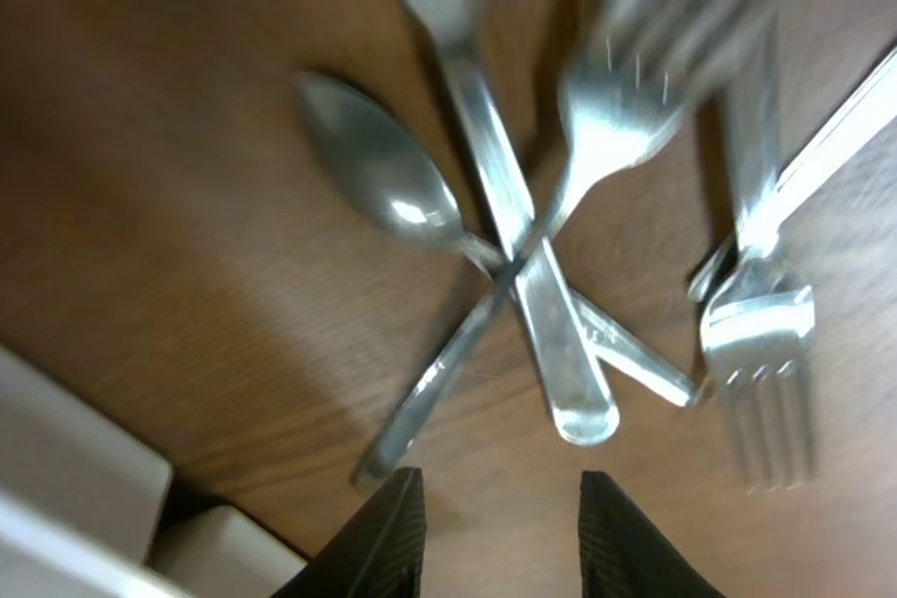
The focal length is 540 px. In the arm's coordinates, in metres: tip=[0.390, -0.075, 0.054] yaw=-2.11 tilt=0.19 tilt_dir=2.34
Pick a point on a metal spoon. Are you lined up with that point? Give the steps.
Metal spoon: at (379, 165)
Where the gripper would land: (507, 294)
Gap right in the picture ≈ -0.029 m
Gap up in the picture ≈ 0.037 m
Picture right, in the arm's axes = (cos(yaw), sin(yaw)) = (cos(-2.11), sin(-2.11)) = (-0.513, -0.858)
Picture up, in the arm's axes = (-sin(yaw), cos(yaw)) = (0.858, -0.513)
Move = gap right · picture right + gap up · picture up = -0.029 · (-0.513, -0.858) + 0.037 · (0.858, -0.513) = (0.047, 0.006) m
Goal = tip + move = (0.390, -0.075) + (0.047, 0.006) = (0.437, -0.069) m
Length of the move = √(0.047² + 0.006²) = 0.047 m
Lined up (within 0.02 m)? 0.047 ≥ 0.02, so no
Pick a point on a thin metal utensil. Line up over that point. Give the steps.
Thin metal utensil: at (756, 326)
Where the gripper would land: (507, 294)
Gap right in the picture ≈ 0.069 m
Gap up in the picture ≈ -0.008 m
Picture right, in the arm's axes = (cos(yaw), sin(yaw)) = (cos(-2.11), sin(-2.11)) = (-0.513, -0.858)
Picture up, in the arm's axes = (-sin(yaw), cos(yaw)) = (0.858, -0.513)
Move = gap right · picture right + gap up · picture up = 0.069 · (-0.513, -0.858) + (-0.008) · (0.858, -0.513) = (-0.042, -0.055) m
Goal = tip + move = (0.390, -0.075) + (-0.042, -0.055) = (0.348, -0.130) m
Length of the move = √((-0.042)² + (-0.055)²) = 0.069 m
Lined up to begin with (within 0.02 m)? 0.069 ≥ 0.02, so no
